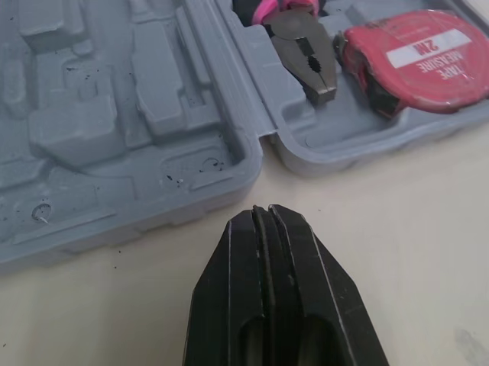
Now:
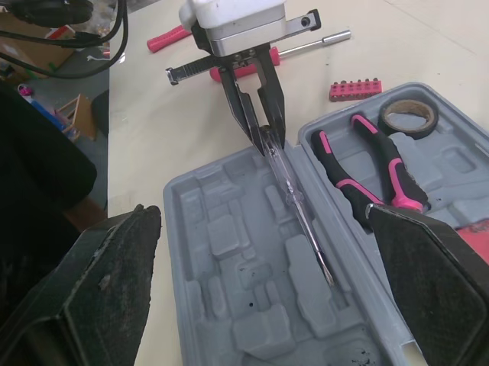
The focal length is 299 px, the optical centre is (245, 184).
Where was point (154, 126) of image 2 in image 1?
out of view
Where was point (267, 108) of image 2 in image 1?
out of view
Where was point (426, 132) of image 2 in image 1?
out of view
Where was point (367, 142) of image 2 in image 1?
out of view
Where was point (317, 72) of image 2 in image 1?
out of view
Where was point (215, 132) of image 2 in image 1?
out of view
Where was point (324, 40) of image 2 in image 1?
out of view
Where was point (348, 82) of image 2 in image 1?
out of view
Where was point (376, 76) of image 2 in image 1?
out of view
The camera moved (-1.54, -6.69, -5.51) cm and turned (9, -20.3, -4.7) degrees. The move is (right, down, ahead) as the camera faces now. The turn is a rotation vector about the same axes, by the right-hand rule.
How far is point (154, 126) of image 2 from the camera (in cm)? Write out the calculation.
Match in image 1: out of view, so can't triangulate
Depth ≈ 36.9 cm
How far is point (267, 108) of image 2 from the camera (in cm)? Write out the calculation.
Match in image 1: out of view, so can't triangulate
Depth ≈ 23.1 cm
